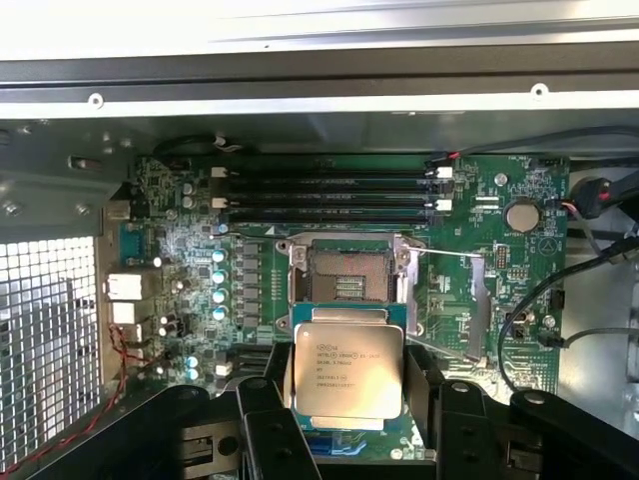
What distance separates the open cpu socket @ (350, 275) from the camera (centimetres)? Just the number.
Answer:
27.2
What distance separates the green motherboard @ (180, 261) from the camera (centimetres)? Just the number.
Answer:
29.1
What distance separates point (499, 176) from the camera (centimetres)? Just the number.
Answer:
26.3
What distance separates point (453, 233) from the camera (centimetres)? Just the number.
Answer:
27.0
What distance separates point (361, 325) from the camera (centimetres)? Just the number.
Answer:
14.2
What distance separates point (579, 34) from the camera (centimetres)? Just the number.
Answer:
11.2
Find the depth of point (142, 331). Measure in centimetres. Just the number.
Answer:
28.4
